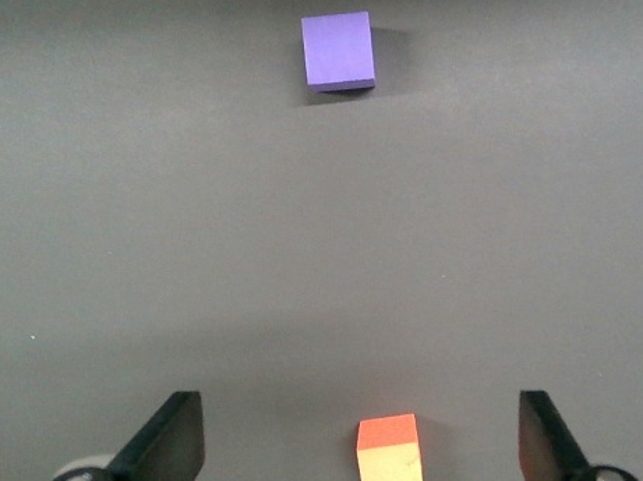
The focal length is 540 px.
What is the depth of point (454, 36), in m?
0.542
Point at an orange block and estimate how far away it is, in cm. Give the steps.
Position in the image: (389, 462)
Opposite edges: (358, 465), (420, 456)
Apparent size = sqrt((420 - 358)**2 + (465 - 456)**2) = 63 px
Real size ~ 6.3 cm
Depth = focal length * real size / apparent size = 540 * 6.3 / 63 = 54.0 cm
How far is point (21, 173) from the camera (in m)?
0.564
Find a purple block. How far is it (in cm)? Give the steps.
Position in the image: (336, 42)
Opposite edges: (306, 55), (371, 49)
Apparent size = sqrt((371 - 306)**2 + (55 - 49)**2) = 65 px
Real size ~ 5.9 cm
Depth = focal length * real size / apparent size = 540 * 5.9 / 65 = 49.0 cm
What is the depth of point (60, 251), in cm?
57.3
